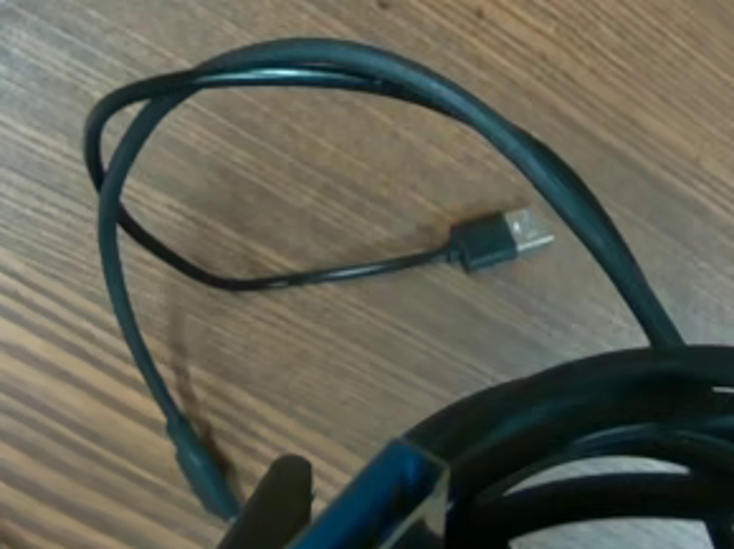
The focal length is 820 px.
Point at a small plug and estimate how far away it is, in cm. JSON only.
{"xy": [502, 236], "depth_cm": 24.6}
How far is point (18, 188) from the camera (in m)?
0.216
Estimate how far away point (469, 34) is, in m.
0.241
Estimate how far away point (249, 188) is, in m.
0.230
